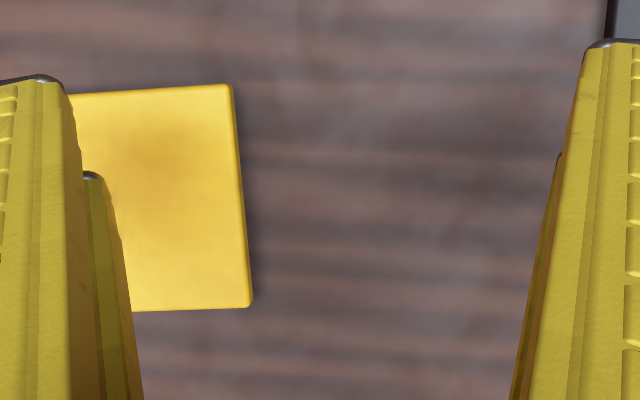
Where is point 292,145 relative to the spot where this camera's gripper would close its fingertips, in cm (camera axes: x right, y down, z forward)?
(-1.0, 0.0, 3.9)

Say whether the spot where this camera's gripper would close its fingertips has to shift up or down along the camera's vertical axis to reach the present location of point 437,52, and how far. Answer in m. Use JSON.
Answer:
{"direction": "up", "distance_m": 0.028}

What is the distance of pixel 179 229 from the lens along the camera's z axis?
0.18m

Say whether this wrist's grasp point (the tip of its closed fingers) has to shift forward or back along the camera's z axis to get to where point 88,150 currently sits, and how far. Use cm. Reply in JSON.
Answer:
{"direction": "forward", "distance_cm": 3.6}

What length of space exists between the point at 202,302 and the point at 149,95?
71mm

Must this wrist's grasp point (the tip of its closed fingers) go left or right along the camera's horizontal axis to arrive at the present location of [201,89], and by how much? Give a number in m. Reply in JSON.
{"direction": "left", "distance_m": 0.038}

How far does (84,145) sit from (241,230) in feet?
0.19

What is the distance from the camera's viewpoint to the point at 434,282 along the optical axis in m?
0.19

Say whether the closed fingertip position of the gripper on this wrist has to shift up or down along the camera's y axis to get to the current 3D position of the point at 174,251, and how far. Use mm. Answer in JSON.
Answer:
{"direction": "down", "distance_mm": 36}

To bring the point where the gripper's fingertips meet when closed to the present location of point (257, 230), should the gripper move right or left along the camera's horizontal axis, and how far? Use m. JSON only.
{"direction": "left", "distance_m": 0.022}

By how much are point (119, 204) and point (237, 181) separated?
41 millimetres

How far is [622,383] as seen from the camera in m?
0.06

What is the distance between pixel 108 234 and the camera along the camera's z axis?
13.5 cm

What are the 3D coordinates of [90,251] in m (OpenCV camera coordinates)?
(-0.054, 0.012, 0.130)

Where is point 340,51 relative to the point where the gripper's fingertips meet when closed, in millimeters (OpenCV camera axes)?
(6, -29, 32)

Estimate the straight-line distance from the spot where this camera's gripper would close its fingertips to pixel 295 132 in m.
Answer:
0.04

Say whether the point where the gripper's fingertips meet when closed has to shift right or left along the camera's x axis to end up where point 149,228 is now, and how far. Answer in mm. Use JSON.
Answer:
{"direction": "left", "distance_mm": 58}

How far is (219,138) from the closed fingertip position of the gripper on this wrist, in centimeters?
4.6

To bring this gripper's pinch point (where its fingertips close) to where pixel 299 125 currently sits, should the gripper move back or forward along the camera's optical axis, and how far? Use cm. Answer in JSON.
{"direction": "forward", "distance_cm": 3.8}

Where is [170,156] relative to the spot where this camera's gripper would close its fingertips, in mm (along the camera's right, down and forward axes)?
(-49, 4, 35)
